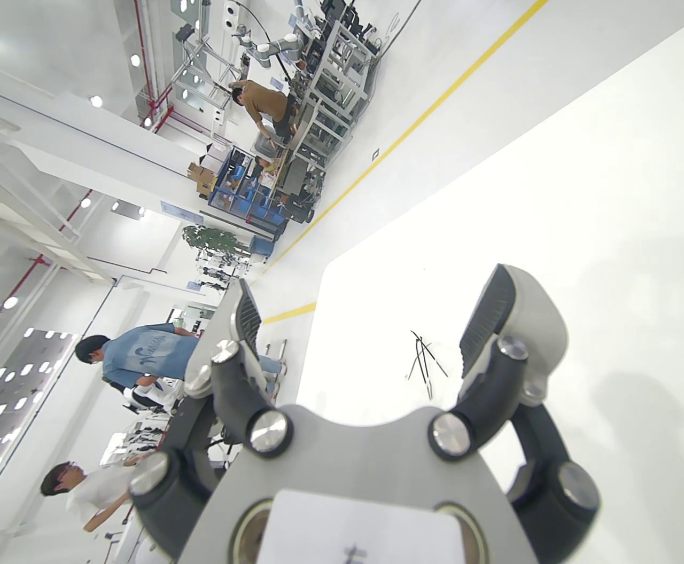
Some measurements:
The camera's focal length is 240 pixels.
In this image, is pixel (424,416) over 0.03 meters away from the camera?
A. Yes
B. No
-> A
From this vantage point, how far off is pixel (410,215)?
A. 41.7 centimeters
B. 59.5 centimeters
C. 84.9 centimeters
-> B
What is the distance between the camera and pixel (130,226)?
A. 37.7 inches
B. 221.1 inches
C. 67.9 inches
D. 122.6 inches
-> B
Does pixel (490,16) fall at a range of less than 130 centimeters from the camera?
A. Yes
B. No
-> B
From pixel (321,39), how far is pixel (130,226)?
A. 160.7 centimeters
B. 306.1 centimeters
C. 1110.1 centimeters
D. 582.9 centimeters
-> D
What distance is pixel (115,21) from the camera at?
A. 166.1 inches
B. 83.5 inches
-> A
